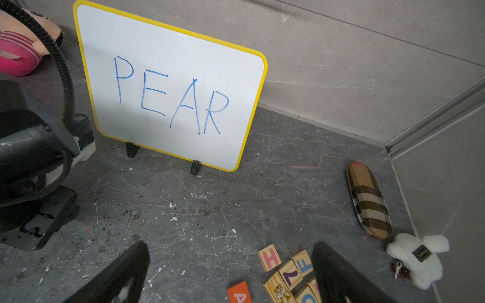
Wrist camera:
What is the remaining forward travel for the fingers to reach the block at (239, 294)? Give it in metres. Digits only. 0.077
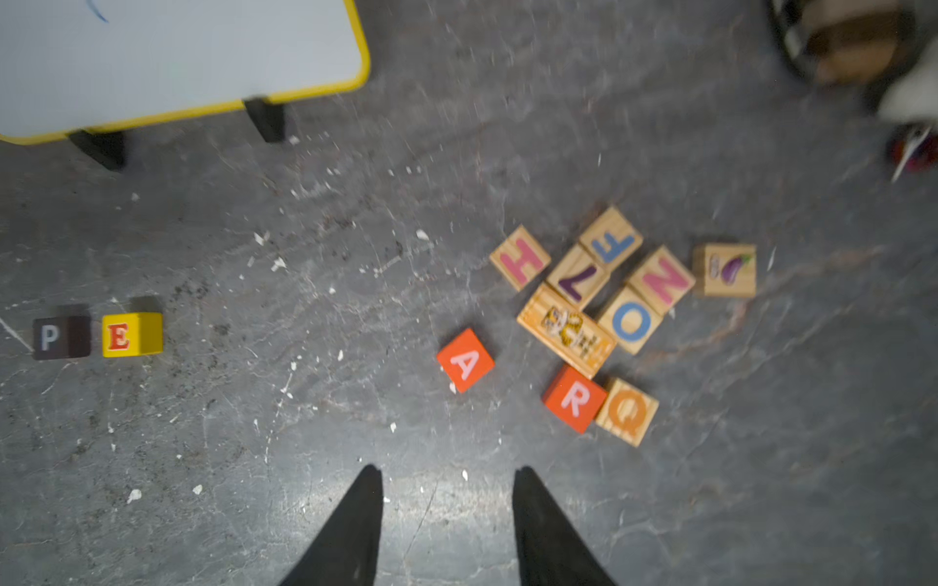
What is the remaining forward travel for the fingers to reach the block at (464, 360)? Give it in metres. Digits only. 0.115
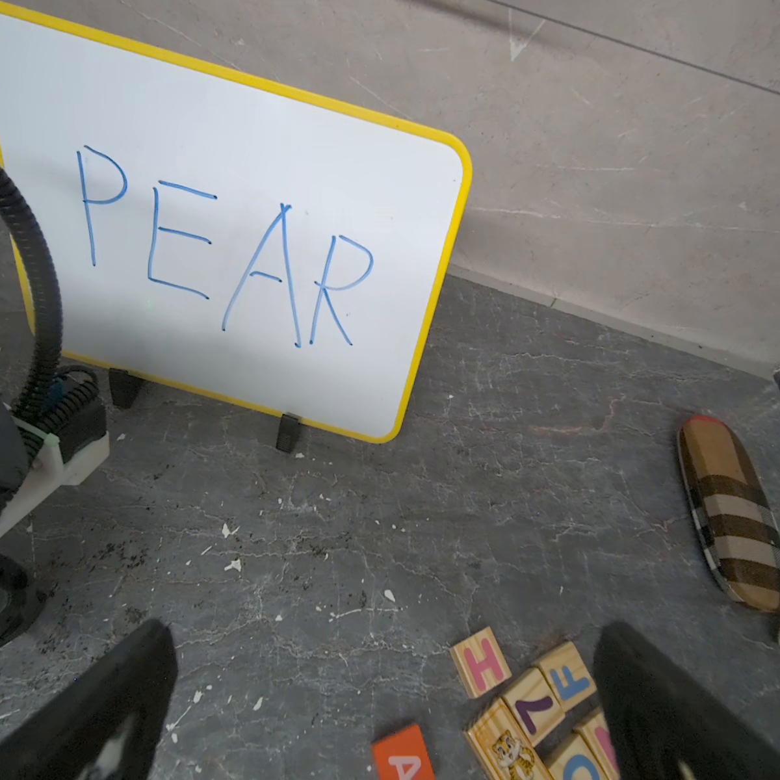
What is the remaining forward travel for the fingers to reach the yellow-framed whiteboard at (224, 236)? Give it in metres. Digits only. 0.238
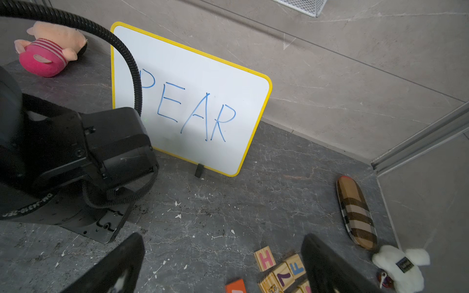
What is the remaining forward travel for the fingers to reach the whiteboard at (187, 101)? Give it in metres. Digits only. 0.259
